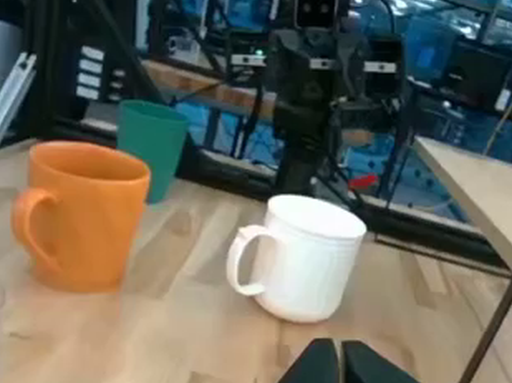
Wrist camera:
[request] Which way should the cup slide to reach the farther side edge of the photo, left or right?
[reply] right
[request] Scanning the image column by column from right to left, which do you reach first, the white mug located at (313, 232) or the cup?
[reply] the white mug
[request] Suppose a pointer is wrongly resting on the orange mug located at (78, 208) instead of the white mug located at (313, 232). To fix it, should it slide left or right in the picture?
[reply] right
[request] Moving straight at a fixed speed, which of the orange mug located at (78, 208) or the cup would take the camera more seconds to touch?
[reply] the cup
